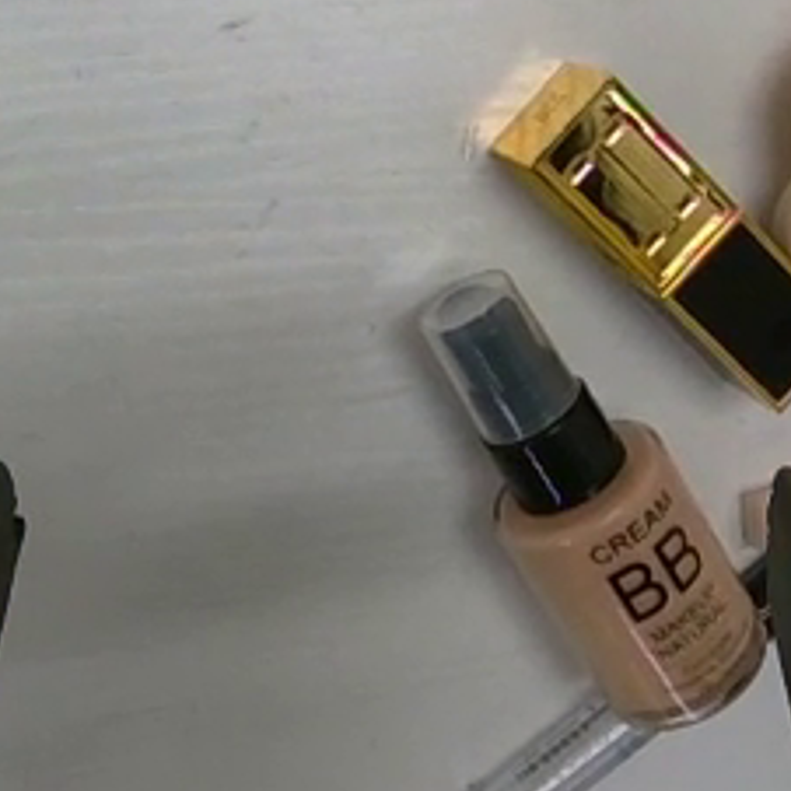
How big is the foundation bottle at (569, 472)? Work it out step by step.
True size ≈ 9.6 cm
Edge pixels: (458, 286), (713, 712)
Size in pixels = sqrt((713 - 458)^2 + (712 - 286)^2) = 496 px
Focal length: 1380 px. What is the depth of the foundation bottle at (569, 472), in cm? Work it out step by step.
Distance = focal length * true size / size in pixels = 1380 * 9.6 / 496 = 26.7 cm
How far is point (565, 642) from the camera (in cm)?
29.5
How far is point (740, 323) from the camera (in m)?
0.262
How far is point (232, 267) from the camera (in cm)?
25.4
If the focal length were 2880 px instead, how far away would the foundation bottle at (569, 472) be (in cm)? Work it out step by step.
Distance = focal length * true size / size in pixels = 2880 * 9.6 / 496 = 55.7 cm
